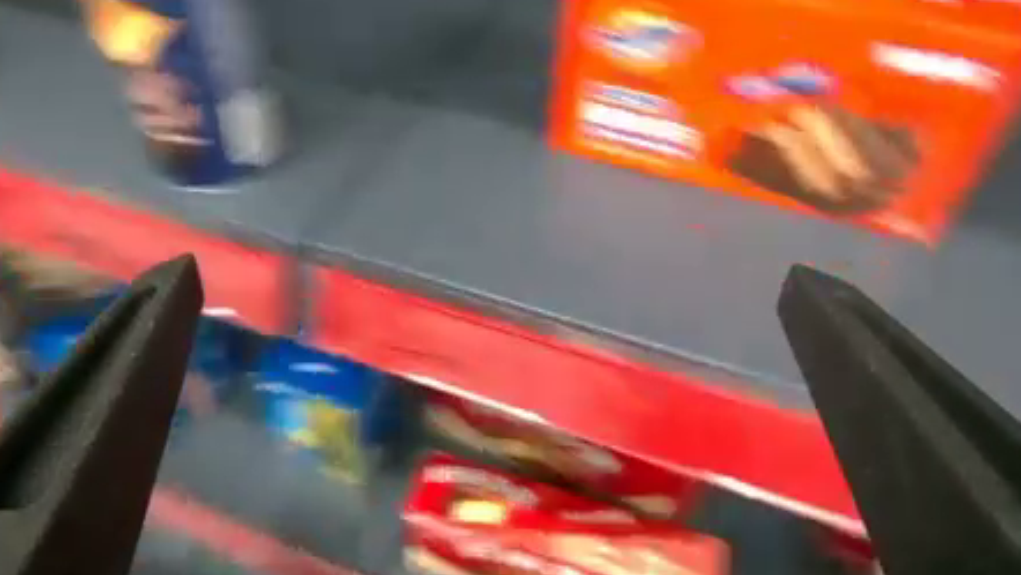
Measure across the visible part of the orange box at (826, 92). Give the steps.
Physical size ≈ 17.7 cm
Endpoints: (557, 51), (1009, 121)
Size in the image = sqrt((1009 - 557)^2 + (121 - 51)^2) = 457 px
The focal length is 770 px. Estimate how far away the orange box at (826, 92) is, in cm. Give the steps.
Depth = focal length * physical size / size in the image = 770 * 17.7 / 457 = 29.8 cm
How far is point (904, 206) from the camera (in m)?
0.334
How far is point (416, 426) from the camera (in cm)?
74.3
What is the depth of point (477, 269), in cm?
33.8
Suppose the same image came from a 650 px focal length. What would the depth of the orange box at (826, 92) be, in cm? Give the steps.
Depth = focal length * physical size / size in the image = 650 * 17.7 / 457 = 25.2 cm
